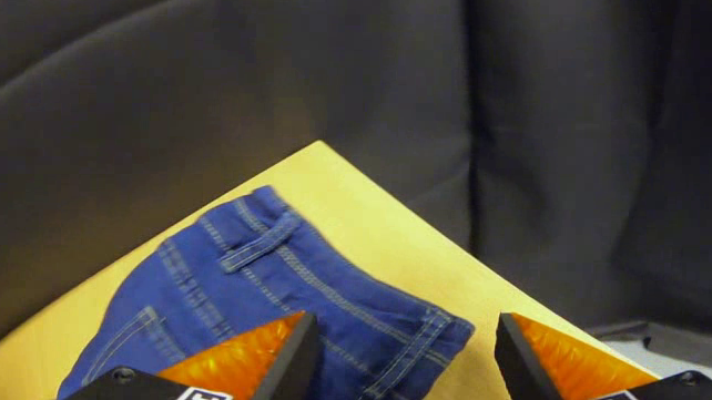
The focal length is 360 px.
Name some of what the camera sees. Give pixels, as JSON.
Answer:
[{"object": "jeans", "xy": [341, 300]}]

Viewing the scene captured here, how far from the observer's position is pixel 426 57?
1.308 feet

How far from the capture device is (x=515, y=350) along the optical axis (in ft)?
0.350

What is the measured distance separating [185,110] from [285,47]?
0.111 m

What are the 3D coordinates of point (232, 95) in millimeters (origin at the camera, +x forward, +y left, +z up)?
(300, 116, 105)

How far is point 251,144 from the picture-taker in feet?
1.175

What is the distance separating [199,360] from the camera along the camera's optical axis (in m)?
0.100

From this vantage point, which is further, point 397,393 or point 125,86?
point 125,86

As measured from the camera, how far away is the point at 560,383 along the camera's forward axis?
0.077 metres

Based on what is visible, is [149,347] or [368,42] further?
[368,42]

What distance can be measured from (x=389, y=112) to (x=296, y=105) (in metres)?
0.131

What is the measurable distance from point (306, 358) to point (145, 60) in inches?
10.17

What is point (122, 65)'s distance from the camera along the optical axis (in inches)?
8.32

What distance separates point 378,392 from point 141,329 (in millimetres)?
130

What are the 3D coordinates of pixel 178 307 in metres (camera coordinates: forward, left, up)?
(0.170, 0.099, -0.068)

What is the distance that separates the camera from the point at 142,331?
15.7 cm

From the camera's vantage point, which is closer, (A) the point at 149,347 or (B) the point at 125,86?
(A) the point at 149,347

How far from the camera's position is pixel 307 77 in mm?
332
